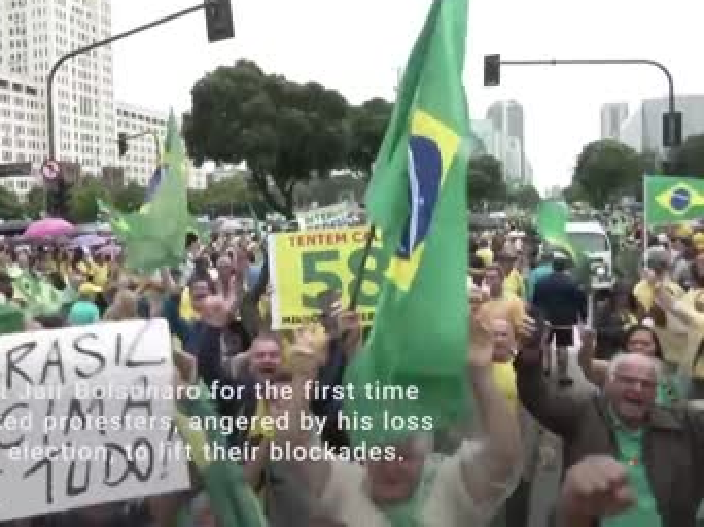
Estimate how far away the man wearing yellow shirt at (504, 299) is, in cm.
654.5
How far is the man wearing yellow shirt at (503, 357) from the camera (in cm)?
521.9
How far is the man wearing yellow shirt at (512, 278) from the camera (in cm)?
1071.5
